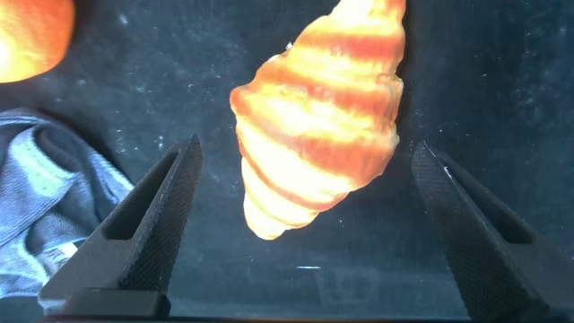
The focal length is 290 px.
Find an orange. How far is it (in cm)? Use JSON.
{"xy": [26, 36], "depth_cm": 12.2}
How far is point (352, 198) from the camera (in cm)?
19.2
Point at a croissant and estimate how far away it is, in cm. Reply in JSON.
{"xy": [320, 117], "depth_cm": 12.2}
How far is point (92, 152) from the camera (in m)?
0.190
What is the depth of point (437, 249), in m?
0.208
